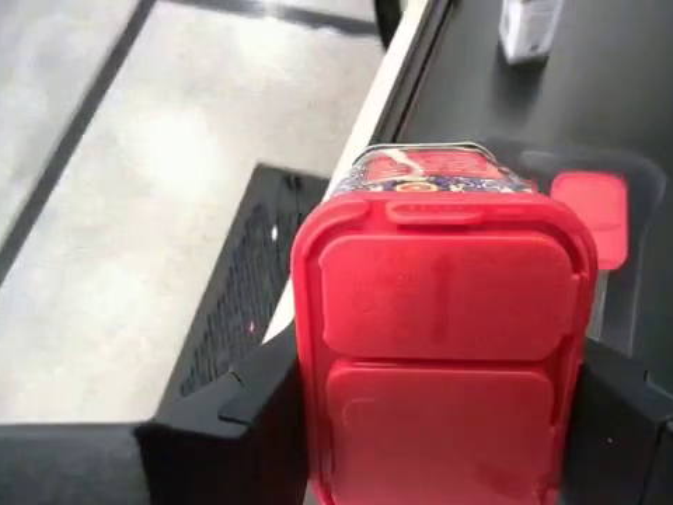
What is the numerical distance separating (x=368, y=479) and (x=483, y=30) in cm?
49.2

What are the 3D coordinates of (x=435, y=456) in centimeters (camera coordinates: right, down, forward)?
(1.7, 3.5, 7.7)

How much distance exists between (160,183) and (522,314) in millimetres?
1618

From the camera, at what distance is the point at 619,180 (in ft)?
0.95

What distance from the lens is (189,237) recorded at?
145.1cm

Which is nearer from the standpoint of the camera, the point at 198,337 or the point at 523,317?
the point at 523,317

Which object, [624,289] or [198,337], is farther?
[198,337]

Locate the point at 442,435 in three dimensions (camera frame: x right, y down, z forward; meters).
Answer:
(0.018, 0.031, 0.075)

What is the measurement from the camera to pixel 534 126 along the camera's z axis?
41.7 cm

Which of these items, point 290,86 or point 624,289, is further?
point 290,86

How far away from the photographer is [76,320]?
1.45 metres

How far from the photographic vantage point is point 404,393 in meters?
0.07

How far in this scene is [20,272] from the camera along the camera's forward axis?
5.114 ft

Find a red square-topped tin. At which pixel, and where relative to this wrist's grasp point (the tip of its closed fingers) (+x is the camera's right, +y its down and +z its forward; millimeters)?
(443, 357), offset (-3, -4, -37)

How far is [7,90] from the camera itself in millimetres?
1860

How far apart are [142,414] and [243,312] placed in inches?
15.59

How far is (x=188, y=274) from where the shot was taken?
4.625ft

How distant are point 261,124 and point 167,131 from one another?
340 millimetres
